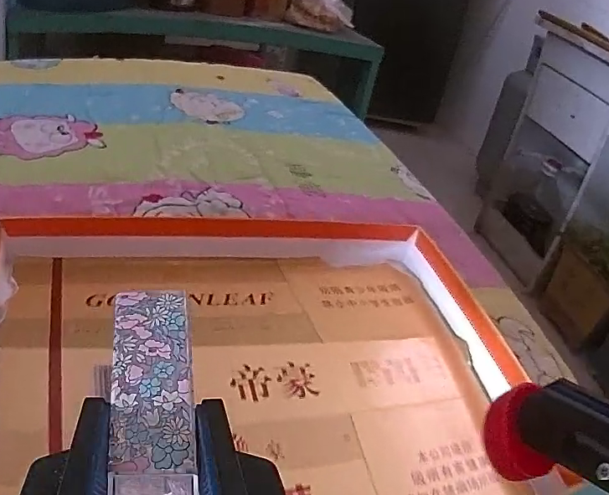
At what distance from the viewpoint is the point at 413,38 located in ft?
7.022

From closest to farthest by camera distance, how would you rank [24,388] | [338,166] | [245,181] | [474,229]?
1. [24,388]
2. [245,181]
3. [338,166]
4. [474,229]

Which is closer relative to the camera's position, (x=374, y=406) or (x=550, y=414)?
(x=550, y=414)

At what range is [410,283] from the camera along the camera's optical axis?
1.258 feet

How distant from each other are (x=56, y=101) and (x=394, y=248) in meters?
0.396

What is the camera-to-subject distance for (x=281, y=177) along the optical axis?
0.481m

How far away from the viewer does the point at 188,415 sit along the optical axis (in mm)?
111

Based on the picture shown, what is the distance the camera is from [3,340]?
230mm

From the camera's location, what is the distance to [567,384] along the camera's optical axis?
0.155 m

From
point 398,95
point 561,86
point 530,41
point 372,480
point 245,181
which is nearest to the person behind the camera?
point 372,480

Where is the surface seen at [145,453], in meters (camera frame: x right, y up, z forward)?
(-0.033, -0.045, 0.102)

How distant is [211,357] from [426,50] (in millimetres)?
2240

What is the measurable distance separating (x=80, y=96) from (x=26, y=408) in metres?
0.435

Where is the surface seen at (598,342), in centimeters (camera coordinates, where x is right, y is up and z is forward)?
(84.9, -23.7, 127.0)

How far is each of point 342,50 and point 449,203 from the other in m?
0.902

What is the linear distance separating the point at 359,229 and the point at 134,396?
0.928 feet

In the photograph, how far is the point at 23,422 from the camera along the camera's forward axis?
0.200 meters

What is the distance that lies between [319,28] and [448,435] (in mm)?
1021

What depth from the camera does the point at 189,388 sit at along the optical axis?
115 mm

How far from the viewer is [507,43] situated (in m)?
2.110

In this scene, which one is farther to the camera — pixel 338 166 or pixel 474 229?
pixel 474 229

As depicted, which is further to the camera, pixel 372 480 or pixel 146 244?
pixel 146 244

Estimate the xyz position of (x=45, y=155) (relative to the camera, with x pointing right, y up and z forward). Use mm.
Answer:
(-224, 85, 410)
